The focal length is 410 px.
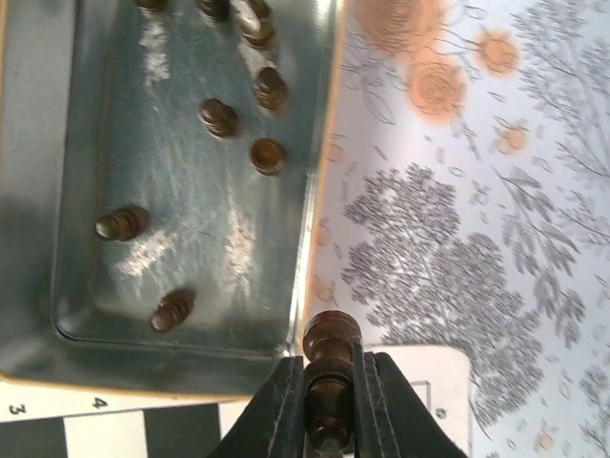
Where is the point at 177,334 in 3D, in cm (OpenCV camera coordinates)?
(-6.2, 5.2, 20.5)

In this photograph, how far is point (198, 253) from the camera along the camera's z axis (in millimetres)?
202

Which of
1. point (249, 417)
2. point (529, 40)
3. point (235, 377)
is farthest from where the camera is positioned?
point (529, 40)

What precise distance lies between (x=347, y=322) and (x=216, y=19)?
0.511 feet

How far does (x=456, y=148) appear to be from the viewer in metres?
0.210

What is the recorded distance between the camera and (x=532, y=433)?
0.225 metres

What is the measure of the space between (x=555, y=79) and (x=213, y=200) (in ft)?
0.624

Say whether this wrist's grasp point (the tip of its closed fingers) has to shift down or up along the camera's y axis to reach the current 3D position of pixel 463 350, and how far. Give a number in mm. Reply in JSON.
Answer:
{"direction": "down", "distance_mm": 32}

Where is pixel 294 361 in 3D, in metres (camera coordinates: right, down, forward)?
(-0.002, 0.028, 0.088)

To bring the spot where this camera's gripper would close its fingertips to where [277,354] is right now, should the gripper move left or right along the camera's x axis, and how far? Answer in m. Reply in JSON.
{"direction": "left", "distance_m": 0.021}

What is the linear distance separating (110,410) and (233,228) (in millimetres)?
109

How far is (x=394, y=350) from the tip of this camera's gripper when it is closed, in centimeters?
12.9

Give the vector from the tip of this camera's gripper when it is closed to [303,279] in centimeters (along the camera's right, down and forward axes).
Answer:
(-0.8, -1.1, 10.2)

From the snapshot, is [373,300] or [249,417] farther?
[373,300]

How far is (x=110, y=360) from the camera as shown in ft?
0.631

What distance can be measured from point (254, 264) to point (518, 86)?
0.547ft

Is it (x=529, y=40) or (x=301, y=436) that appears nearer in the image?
(x=301, y=436)

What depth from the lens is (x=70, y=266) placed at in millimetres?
197

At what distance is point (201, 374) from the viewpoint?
0.187 metres

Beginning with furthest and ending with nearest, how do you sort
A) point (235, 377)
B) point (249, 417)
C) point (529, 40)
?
point (529, 40) → point (235, 377) → point (249, 417)

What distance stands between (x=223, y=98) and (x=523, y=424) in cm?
24.0

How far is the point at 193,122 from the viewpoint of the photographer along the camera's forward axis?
0.647 feet

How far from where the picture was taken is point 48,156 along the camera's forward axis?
0.595 ft

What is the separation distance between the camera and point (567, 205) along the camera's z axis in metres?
0.217

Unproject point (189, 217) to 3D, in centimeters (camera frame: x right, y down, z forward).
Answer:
(-5.6, -0.6, 20.1)

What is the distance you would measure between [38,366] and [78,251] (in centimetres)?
5.3

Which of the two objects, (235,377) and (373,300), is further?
(373,300)
